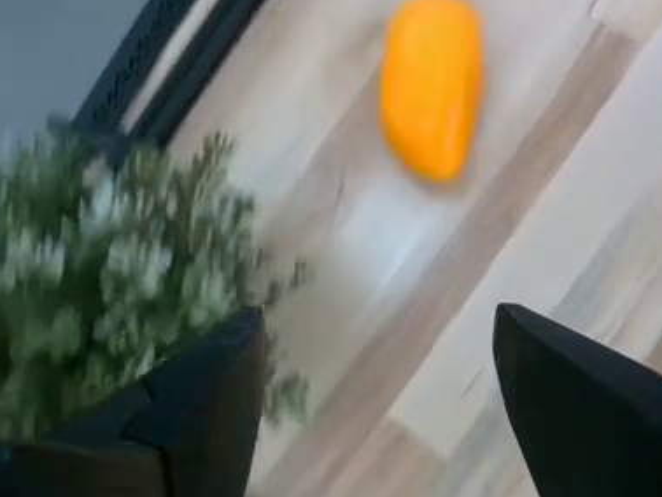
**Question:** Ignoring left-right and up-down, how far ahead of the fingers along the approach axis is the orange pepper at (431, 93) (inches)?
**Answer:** 8.8 in

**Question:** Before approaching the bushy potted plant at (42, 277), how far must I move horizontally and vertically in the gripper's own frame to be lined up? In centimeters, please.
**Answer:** Left by 10.2 cm / down by 2.0 cm

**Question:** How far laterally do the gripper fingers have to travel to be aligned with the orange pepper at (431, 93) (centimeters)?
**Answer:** Right by 4.7 cm

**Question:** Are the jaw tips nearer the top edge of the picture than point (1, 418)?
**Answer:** Yes

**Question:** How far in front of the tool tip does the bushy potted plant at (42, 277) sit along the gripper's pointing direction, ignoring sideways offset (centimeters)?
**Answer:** 7.0 cm

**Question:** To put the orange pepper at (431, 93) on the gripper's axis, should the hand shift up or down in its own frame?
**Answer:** Up

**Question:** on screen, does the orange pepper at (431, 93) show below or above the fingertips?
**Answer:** Above

